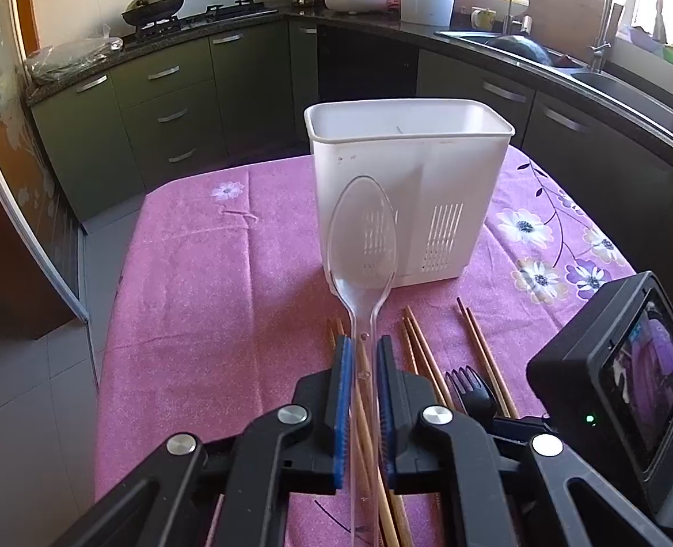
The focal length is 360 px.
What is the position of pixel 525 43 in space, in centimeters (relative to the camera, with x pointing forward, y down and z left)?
(78.2, -68.8, -55.4)

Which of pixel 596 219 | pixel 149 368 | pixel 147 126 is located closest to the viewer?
pixel 149 368

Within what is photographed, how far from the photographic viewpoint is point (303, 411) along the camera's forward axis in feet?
0.269

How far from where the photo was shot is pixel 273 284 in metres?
0.334

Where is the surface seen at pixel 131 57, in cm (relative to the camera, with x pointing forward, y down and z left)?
(111.7, -89.9, 89.8)

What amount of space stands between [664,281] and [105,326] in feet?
5.756

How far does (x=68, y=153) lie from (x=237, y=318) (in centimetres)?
156.5

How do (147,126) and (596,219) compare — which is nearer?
(596,219)

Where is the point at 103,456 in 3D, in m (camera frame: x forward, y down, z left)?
(0.215, 0.150, 0.193)

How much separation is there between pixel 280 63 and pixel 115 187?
1.030 metres

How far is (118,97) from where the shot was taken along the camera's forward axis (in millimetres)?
1201

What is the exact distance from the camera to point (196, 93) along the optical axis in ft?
4.655

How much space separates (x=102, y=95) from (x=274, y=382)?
1563 millimetres

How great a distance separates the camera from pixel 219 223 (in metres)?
0.400

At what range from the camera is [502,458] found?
0.213 feet

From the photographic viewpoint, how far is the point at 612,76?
74.5 cm

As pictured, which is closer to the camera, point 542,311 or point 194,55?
point 542,311

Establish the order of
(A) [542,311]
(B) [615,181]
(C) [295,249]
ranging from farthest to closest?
(B) [615,181]
(C) [295,249]
(A) [542,311]

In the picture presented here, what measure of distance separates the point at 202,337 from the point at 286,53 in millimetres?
1684

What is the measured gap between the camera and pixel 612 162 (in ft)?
1.835

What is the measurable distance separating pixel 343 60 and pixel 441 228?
1.234m

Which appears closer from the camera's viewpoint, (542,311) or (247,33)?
(542,311)

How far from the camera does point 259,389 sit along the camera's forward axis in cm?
26.3
